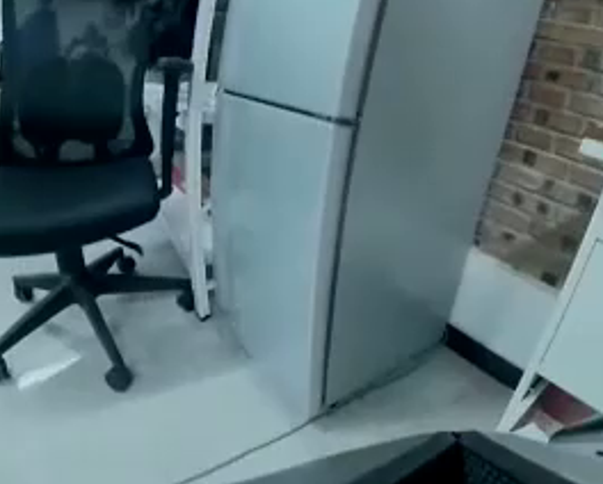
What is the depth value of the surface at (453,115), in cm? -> 62.2 cm.
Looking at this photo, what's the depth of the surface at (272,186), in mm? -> 673 mm.
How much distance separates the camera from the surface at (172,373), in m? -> 0.923 m.
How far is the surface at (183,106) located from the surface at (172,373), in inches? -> 27.0 in.
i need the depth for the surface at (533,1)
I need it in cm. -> 58.1 cm.
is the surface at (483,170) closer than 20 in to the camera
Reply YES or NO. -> NO.
